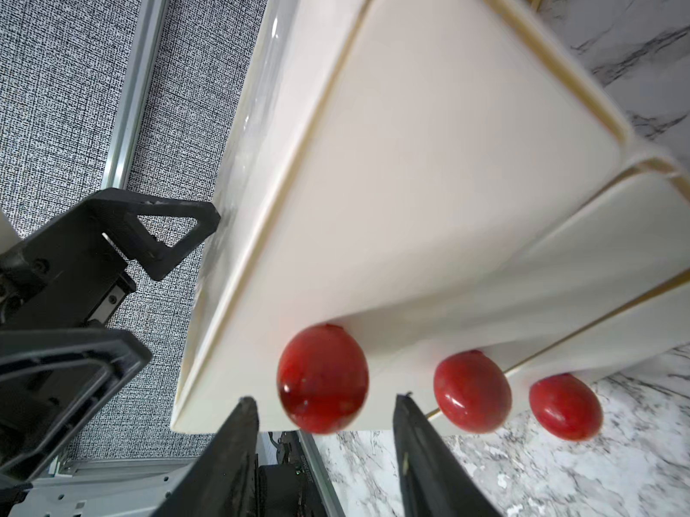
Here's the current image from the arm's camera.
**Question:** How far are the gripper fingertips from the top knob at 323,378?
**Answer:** The fingertips are 0.016 m from the top knob at 323,378.

